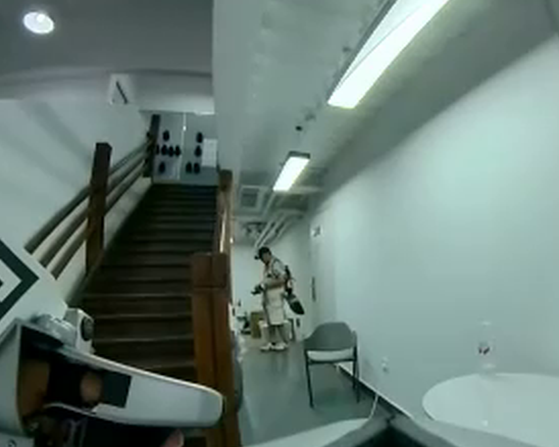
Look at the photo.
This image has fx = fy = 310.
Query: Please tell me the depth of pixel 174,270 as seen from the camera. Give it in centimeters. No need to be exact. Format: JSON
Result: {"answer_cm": 323}
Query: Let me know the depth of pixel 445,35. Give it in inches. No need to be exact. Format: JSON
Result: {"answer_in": 60}
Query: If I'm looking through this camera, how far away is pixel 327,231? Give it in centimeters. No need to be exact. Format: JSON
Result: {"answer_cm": 383}
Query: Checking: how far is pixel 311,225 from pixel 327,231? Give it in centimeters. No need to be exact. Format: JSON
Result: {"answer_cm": 82}
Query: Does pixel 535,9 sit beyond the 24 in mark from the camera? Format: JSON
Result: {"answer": true}
